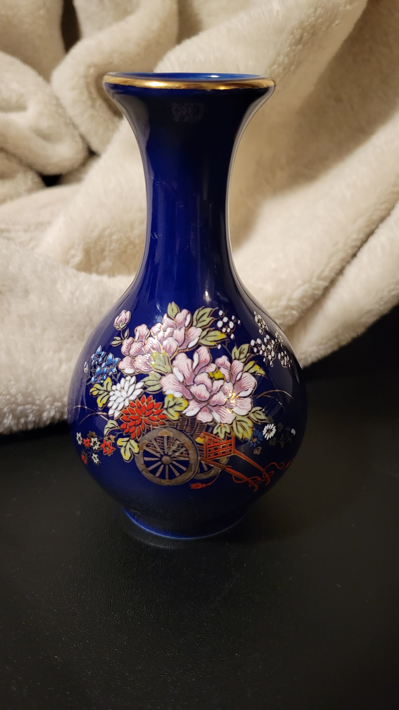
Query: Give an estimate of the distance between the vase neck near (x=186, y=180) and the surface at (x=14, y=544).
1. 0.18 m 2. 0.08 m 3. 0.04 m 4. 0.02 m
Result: 1.
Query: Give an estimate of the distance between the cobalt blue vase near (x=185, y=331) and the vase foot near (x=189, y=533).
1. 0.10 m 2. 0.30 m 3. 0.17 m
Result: 1.
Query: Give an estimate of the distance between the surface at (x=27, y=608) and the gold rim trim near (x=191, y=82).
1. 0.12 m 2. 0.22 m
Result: 2.
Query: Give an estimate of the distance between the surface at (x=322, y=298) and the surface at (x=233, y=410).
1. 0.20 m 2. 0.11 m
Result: 1.
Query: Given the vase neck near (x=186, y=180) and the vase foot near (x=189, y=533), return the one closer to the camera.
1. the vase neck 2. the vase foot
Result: 1.
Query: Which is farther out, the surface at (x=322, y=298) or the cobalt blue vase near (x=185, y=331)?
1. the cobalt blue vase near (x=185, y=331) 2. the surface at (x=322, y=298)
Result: 2.
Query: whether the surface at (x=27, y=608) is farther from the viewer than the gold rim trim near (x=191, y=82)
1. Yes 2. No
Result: 1.
